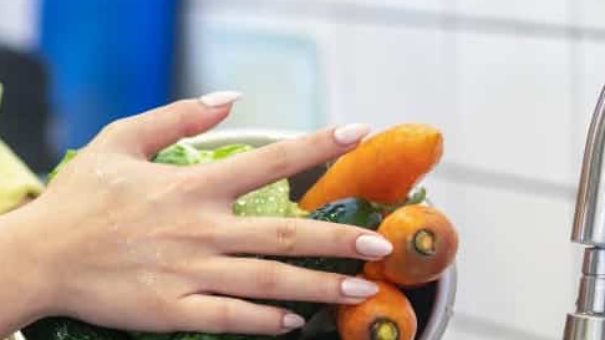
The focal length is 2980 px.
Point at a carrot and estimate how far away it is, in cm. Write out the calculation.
Position in the image: (380, 167)
Endpoints: (298, 203), (442, 138)
Apparent size = sqrt((442 - 298)**2 + (203 - 138)**2) = 158 px
Actual size ~ 8.4 cm
Distance from the camera = focal length * actual size / apparent size = 2980 * 8.4 / 158 = 158.4 cm
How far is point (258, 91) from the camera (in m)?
2.80
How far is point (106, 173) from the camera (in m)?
1.56
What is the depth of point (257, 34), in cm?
279.2
